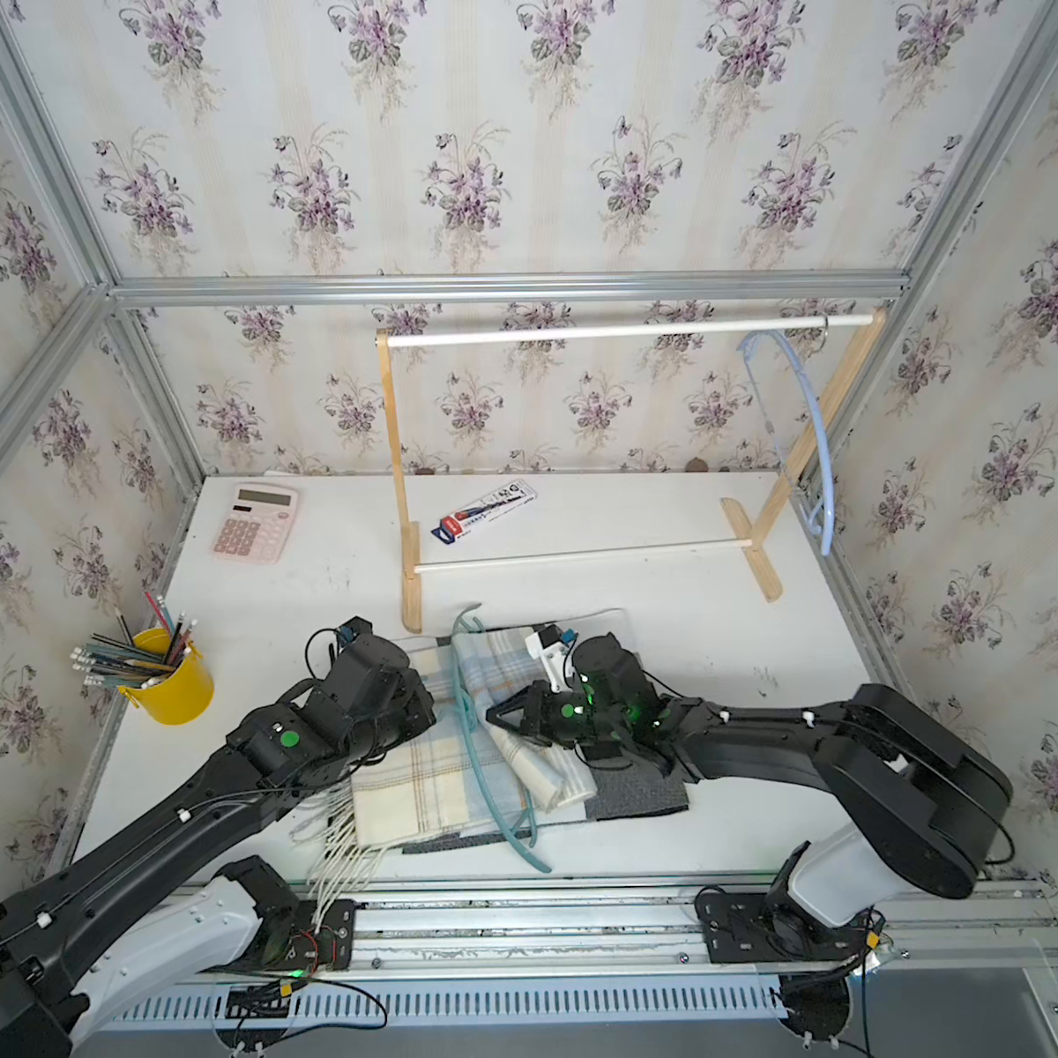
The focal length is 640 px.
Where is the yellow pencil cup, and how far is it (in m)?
(187, 697), 0.886 m
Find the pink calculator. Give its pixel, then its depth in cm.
(255, 524), 113.1 cm
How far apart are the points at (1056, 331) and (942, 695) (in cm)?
50.8
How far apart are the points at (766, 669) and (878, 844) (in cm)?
52.1
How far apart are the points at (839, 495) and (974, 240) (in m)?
0.453
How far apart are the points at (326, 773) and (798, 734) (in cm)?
39.2
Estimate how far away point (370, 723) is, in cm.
63.1
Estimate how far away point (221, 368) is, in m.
1.103
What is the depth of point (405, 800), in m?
0.826
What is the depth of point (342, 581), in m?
1.080
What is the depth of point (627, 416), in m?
1.187
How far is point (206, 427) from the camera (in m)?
1.194
